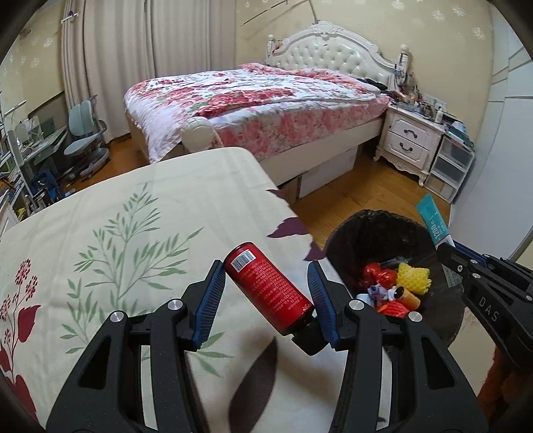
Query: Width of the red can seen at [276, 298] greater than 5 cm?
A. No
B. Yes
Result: A
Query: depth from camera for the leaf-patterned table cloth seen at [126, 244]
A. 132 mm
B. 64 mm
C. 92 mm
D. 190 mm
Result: D
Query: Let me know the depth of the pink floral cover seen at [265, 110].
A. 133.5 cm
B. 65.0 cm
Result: B
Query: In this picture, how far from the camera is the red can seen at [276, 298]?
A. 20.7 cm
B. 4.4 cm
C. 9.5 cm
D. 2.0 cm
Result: C
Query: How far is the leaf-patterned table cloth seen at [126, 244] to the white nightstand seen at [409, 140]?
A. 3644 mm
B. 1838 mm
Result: B
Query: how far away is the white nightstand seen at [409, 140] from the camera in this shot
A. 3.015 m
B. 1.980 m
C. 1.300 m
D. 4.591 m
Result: C
